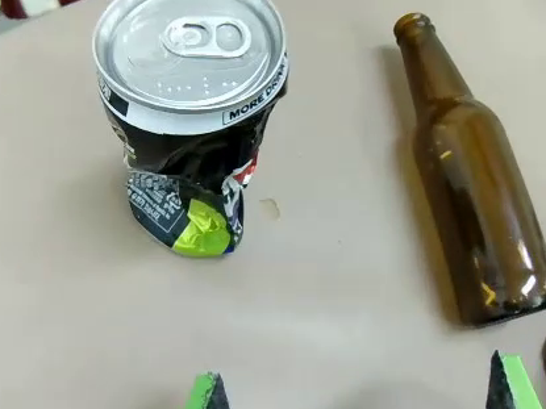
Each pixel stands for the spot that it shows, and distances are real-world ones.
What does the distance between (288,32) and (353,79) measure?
54 mm

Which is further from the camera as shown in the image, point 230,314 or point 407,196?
point 407,196

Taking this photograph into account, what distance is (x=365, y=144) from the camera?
0.278 m

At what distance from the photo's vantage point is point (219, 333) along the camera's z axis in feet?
0.716

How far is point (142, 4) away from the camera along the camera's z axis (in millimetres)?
127

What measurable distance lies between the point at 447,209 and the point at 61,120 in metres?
0.217

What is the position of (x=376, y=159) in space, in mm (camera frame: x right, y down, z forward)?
(61, -27, 275)

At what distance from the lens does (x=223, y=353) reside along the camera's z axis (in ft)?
0.704

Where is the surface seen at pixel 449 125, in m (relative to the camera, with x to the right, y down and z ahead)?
(0.095, -0.044, 0.245)

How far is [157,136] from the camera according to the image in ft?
0.396

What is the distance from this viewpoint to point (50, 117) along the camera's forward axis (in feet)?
0.814

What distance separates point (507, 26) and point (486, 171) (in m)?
0.214

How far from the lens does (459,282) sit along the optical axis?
0.233 meters

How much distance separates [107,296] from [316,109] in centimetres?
15.9

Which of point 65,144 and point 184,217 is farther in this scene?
point 65,144

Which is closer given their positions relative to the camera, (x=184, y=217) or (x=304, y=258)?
(x=184, y=217)

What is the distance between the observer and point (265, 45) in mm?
131

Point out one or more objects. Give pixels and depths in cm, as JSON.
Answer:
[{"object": "dark can", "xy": [190, 111], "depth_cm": 12.0}]
